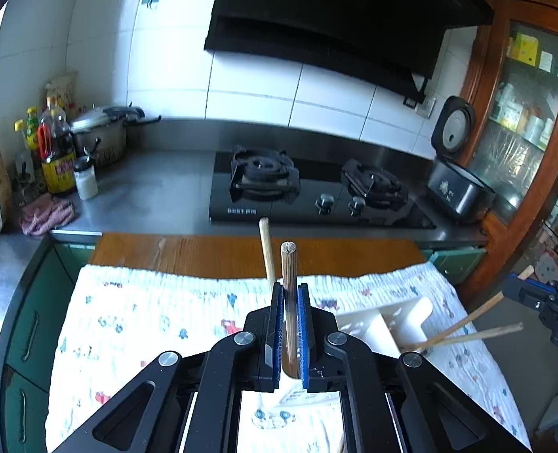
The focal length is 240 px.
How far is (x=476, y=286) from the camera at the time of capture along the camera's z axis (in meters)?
0.86

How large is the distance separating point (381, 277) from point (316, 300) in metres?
0.17

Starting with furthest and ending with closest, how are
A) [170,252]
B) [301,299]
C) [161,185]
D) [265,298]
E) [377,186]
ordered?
[377,186], [161,185], [170,252], [265,298], [301,299]

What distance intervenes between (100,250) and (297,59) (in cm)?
81.6

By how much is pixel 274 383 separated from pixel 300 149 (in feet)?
3.20

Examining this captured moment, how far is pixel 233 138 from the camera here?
888mm

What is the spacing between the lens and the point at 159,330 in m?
0.31

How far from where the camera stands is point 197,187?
0.66 meters

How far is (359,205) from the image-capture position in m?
0.71

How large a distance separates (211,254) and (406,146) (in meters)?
1.08

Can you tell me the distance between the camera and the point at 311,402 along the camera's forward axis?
24.7 centimetres

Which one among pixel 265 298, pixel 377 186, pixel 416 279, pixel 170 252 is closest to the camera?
pixel 265 298

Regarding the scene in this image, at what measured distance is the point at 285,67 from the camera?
768 millimetres

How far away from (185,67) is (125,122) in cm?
28.8

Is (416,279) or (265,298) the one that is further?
(416,279)

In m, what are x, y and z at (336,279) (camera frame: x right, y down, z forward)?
(0.108, 0.102, 0.449)

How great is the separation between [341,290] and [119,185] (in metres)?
0.66

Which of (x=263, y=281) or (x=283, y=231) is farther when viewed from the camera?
(x=283, y=231)

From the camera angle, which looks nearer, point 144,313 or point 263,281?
point 144,313

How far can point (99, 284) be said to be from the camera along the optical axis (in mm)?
334

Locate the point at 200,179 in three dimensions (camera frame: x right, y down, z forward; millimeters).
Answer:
(-235, -140, 701)

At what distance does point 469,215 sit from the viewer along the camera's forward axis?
30.93 inches

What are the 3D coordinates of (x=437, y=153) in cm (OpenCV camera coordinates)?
(71.4, -33.6, 90.1)
